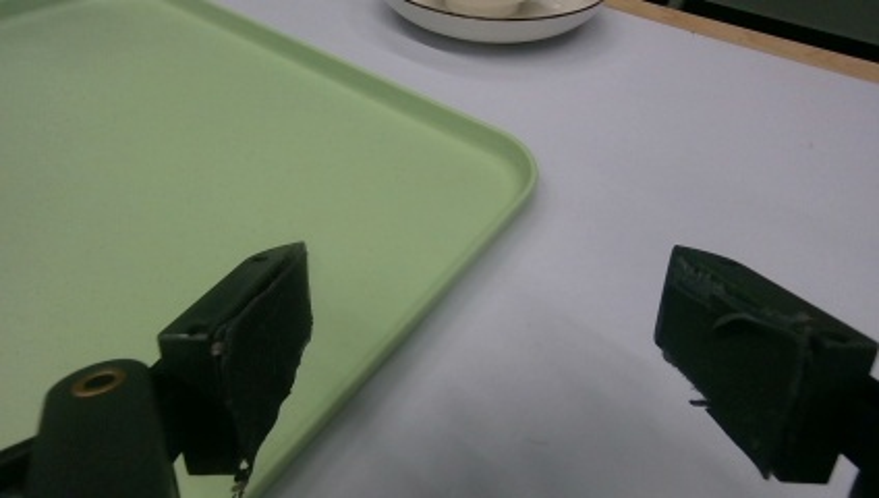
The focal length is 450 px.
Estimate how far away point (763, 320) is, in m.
0.07
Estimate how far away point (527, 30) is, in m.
0.29
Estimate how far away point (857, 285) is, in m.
0.19
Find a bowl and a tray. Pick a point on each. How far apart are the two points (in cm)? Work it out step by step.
Bowl: pixel (498, 32), depth ~ 29.0 cm
Tray: pixel (206, 146), depth ~ 23.2 cm
Offset in the image plane ~ 18.1 cm
Depth offset = 29.0 - 23.2 = 5.8 cm
Total distance = sqrt(offset in the image plane**2 + depth offset**2) = sqrt(18.1**2 + 5.8**2) = 19.0 cm
